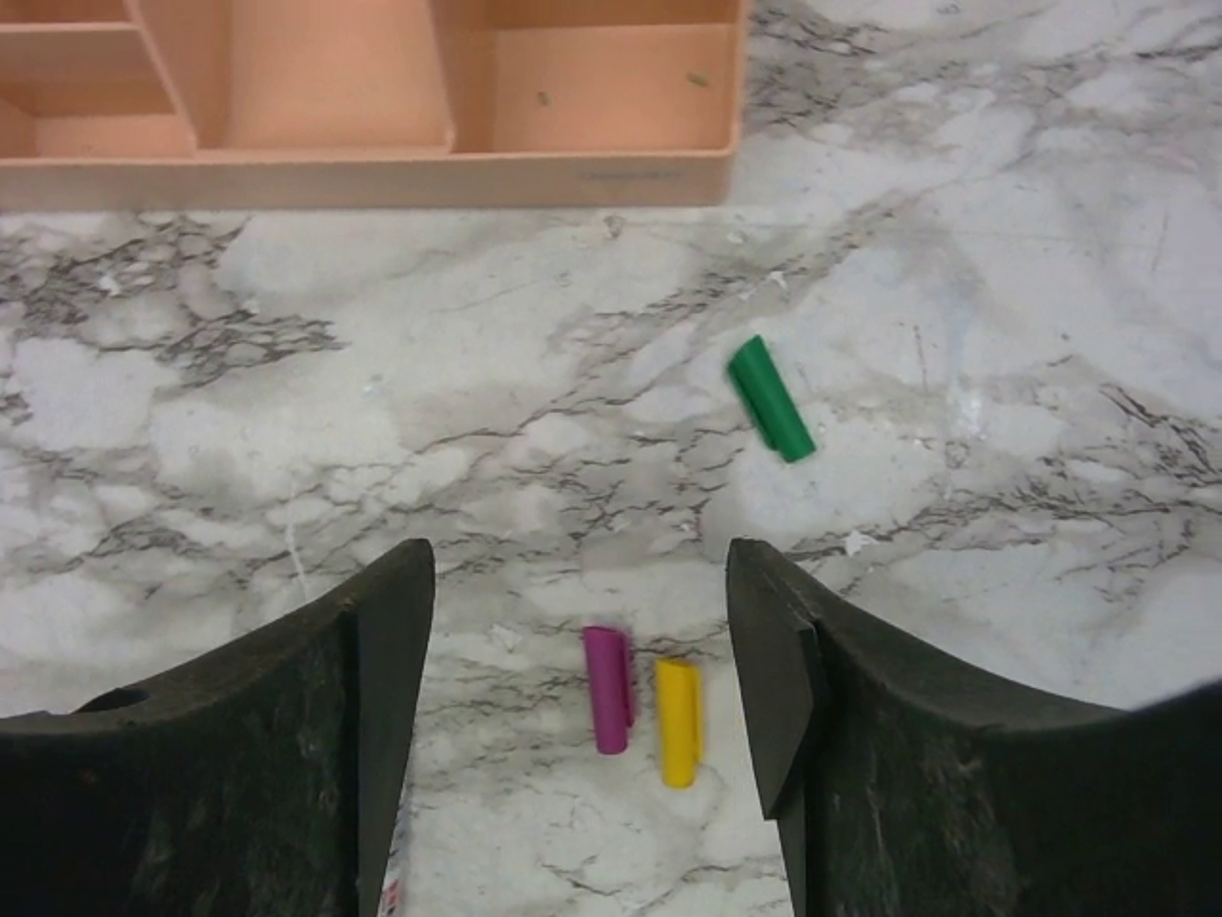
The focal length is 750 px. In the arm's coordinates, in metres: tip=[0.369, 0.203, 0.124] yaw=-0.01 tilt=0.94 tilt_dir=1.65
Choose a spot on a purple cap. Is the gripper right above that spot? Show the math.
Purple cap: pixel (608, 654)
Going straight down, the gripper lands at: (628, 532)
Error right in the picture ≈ -0.007 m
Error up in the picture ≈ -0.040 m
Picture right, in the arm's axes = (cos(yaw), sin(yaw)) = (cos(-0.01), sin(-0.01)) = (1.000, -0.010)
Picture up, in the arm's axes = (-sin(yaw), cos(yaw)) = (0.010, 1.000)
Move = error right * picture right + error up * picture up = -0.007 * (1.000, -0.010) + (-0.040) * (0.010, 1.000) = (-0.007, -0.040) m
Target = tip + move = (0.369, 0.203) + (-0.007, -0.040) = (0.362, 0.163) m
Distance to move = sqrt((-0.007)^2 + (-0.040)^2) = 0.041 m
Lined up (within 0.02 m)? 0.041 >= 0.02, so no
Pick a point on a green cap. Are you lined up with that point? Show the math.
Green cap: pixel (753, 371)
Going straight down, the gripper lands at: (628, 532)
Error right in the picture ≈ 0.041 m
Error up in the picture ≈ 0.051 m
Picture right, in the arm's axes = (cos(yaw), sin(yaw)) = (cos(-0.01), sin(-0.01)) = (1.000, -0.010)
Picture up, in the arm's axes = (-sin(yaw), cos(yaw)) = (0.010, 1.000)
Move = error right * picture right + error up * picture up = 0.041 * (1.000, -0.010) + 0.051 * (0.010, 1.000) = (0.042, 0.051) m
Target = tip + move = (0.369, 0.203) + (0.042, 0.051) = (0.411, 0.254) m
Distance to move = sqrt(0.042^2 + 0.051^2) = 0.066 m
Lined up (within 0.02 m)? 0.066 >= 0.02, so no
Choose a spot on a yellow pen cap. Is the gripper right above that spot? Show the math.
Yellow pen cap: pixel (680, 717)
Going straight down, the gripper lands at: (628, 532)
Error right in the picture ≈ 0.017 m
Error up in the picture ≈ -0.060 m
Picture right, in the arm's axes = (cos(yaw), sin(yaw)) = (cos(-0.01), sin(-0.01)) = (1.000, -0.010)
Picture up, in the arm's axes = (-sin(yaw), cos(yaw)) = (0.010, 1.000)
Move = error right * picture right + error up * picture up = 0.017 * (1.000, -0.010) + (-0.060) * (0.010, 1.000) = (0.016, -0.060) m
Target = tip + move = (0.369, 0.203) + (0.016, -0.060) = (0.385, 0.143) m
Distance to move = sqrt(0.016^2 + (-0.060)^2) = 0.062 m
Lined up (within 0.02 m)? 0.062 >= 0.02, so no
